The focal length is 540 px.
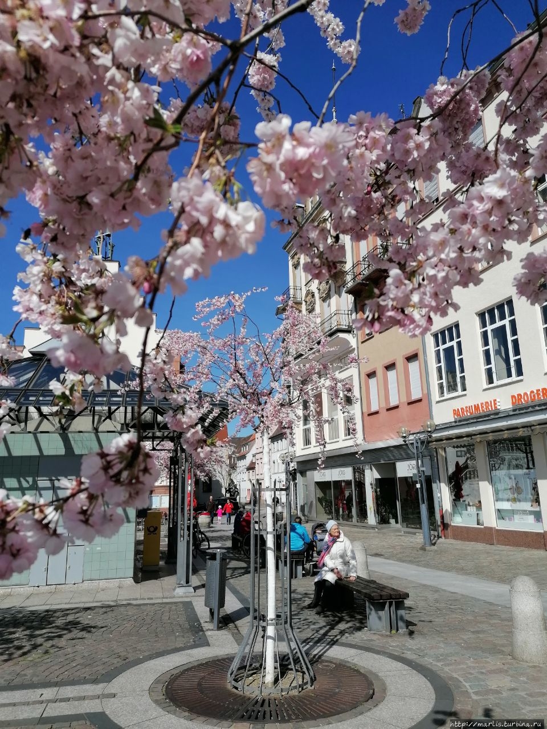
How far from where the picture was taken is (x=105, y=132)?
2.27 metres

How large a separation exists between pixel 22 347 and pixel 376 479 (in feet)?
65.3

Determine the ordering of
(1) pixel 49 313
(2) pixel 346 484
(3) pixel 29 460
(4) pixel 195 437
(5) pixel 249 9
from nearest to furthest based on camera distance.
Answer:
(5) pixel 249 9
(1) pixel 49 313
(4) pixel 195 437
(3) pixel 29 460
(2) pixel 346 484

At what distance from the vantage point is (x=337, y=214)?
11.5ft

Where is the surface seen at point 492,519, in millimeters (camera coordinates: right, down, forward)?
(6673, 4741, 16406)

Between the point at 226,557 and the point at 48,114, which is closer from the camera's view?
the point at 48,114

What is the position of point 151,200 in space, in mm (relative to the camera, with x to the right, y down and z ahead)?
(-516, -694, 2268)

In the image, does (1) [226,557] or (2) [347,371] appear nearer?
(1) [226,557]

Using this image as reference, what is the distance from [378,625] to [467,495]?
11522 millimetres

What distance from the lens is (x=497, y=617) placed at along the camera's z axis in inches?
309

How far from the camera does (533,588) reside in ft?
19.2

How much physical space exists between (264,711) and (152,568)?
9557 mm

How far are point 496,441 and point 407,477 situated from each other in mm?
5706

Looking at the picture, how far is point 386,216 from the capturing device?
382 centimetres

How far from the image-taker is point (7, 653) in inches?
265

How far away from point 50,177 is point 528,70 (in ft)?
11.8

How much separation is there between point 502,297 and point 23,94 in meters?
16.7

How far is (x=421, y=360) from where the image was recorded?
21031mm

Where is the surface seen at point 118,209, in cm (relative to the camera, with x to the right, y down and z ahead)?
(-63, -63, 217)

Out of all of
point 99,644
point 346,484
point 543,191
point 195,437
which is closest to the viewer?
point 195,437

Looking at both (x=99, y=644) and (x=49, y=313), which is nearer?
(x=49, y=313)

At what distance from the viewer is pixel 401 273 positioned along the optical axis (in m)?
2.64

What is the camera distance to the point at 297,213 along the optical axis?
141 inches
